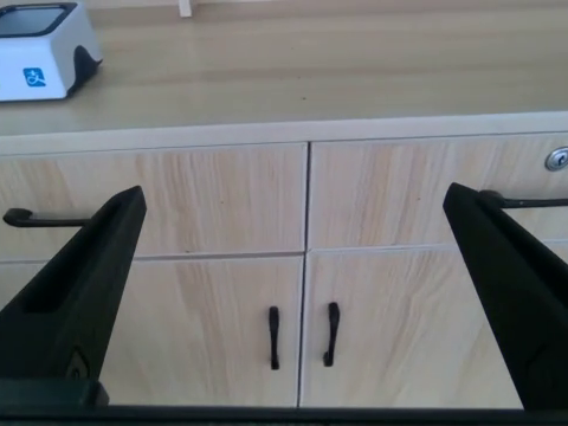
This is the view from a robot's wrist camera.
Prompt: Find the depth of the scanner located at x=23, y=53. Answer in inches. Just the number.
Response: 14

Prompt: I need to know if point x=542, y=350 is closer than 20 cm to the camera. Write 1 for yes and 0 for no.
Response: 1

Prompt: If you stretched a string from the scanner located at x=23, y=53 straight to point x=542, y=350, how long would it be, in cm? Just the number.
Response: 43

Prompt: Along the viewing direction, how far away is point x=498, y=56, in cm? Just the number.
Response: 46

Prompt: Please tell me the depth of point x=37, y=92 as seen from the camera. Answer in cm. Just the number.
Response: 37

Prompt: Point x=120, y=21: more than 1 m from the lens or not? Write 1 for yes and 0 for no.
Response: 0

